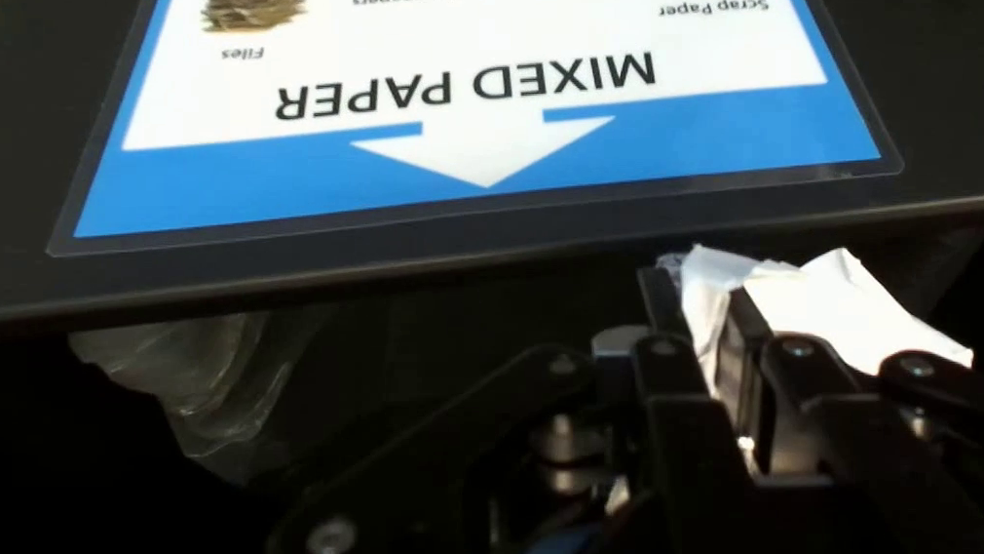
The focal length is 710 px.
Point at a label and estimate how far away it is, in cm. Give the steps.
Position in the image: (511, 29)
Edge pixels: (130, 64), (809, 7)
Span in the image = sqrt((809 - 130)^2 + (64 - 7)^2) = 681 px
True span: about 27.7 cm
Depth = focal length * true span / span in the image = 710 * 27.7 / 681 = 28.9 cm
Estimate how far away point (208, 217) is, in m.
0.24
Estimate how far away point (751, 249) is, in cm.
24.7
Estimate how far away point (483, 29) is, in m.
0.29
